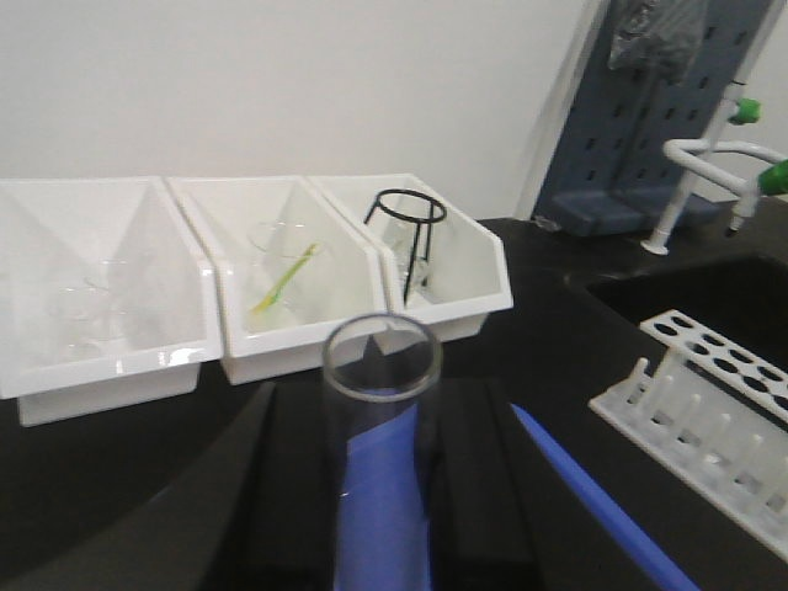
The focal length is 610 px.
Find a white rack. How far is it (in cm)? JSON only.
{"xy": [727, 450], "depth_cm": 54.2}
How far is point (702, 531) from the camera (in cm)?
51.3
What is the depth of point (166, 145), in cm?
68.4
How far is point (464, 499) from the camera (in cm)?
8.1
